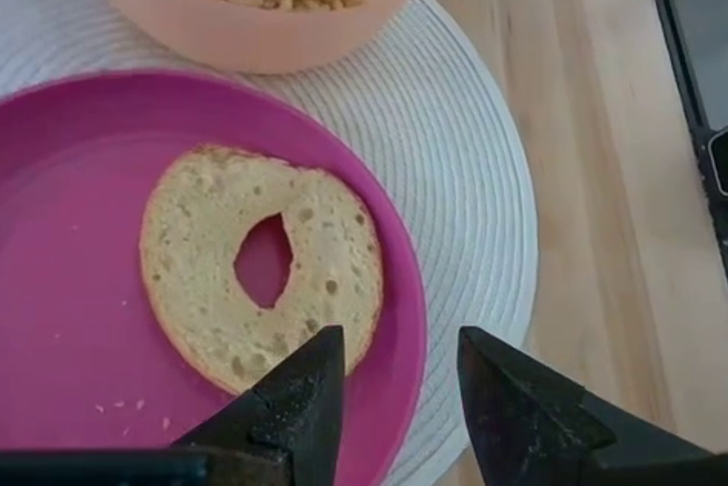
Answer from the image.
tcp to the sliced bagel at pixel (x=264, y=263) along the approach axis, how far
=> About 9.3 centimeters.
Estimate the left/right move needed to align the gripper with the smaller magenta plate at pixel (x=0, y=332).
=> Left 13.5 centimeters.
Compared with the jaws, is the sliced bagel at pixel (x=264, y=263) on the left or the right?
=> Left.
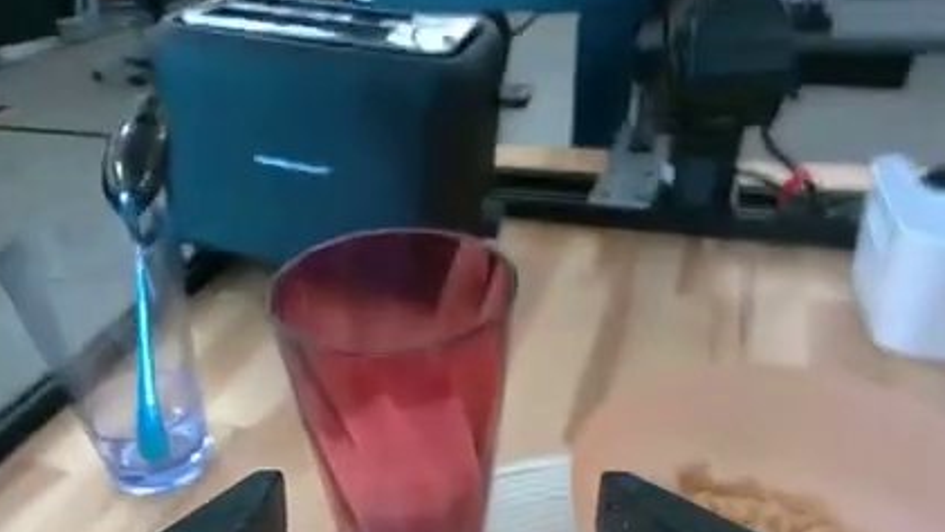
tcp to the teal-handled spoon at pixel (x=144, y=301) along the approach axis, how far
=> About 24.8 centimeters.
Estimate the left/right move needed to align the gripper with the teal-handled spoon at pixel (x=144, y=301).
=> Left 12.4 centimeters.
